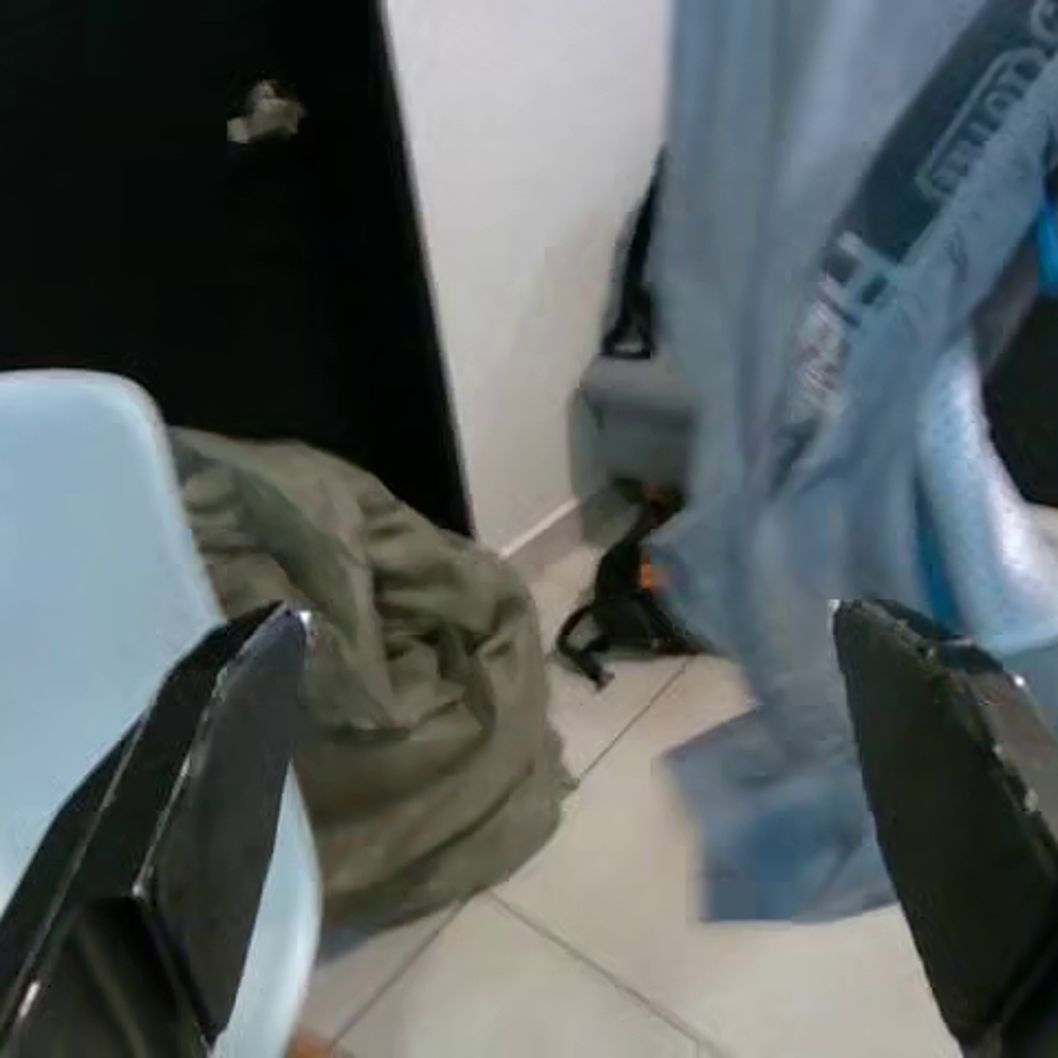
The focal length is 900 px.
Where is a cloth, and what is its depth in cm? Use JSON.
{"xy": [428, 761], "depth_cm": 88.5}
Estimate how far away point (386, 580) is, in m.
0.88
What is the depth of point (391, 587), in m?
0.88
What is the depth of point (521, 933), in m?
0.99
